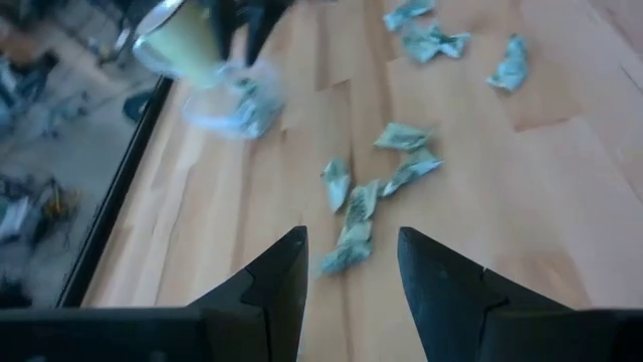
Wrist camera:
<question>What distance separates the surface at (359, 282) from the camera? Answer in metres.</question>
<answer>0.241</answer>
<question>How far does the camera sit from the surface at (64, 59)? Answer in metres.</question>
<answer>3.619</answer>
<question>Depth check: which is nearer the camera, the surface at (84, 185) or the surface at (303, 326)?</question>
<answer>surface at (303, 326)</answer>
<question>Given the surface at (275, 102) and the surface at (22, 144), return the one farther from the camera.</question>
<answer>surface at (22, 144)</answer>
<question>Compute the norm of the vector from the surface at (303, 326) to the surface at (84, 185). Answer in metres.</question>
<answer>2.963</answer>
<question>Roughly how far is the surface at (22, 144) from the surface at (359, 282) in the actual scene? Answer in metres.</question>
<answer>4.844</answer>
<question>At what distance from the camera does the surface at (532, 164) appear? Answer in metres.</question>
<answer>0.227</answer>
